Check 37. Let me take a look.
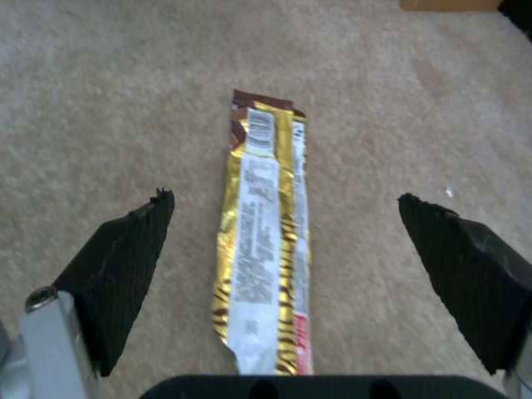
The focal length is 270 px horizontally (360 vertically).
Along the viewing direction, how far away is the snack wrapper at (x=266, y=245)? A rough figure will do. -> 202 millimetres
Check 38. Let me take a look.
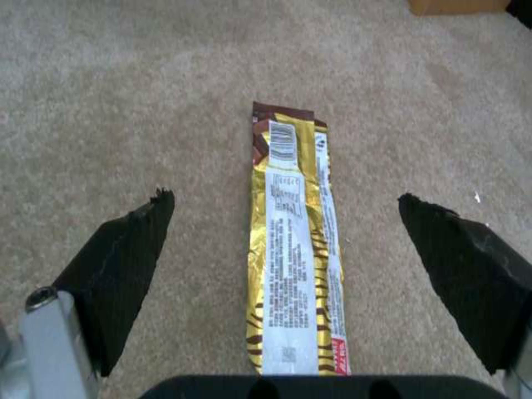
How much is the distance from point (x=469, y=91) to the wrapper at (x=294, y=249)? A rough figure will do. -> 382 millimetres
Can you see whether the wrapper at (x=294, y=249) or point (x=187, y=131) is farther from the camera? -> point (x=187, y=131)
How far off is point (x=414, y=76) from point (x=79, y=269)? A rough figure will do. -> 428 millimetres
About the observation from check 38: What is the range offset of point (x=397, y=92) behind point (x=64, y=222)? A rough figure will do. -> 173 millimetres
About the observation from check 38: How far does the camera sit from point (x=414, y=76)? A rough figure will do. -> 380 millimetres
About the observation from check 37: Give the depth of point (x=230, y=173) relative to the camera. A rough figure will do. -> 226 millimetres
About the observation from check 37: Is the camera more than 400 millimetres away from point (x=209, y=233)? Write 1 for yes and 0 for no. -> 0
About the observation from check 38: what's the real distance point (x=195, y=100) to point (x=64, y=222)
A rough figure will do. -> 129 millimetres
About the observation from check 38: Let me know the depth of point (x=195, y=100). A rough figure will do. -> 254 millimetres
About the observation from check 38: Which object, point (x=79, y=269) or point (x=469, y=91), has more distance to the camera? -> point (x=469, y=91)
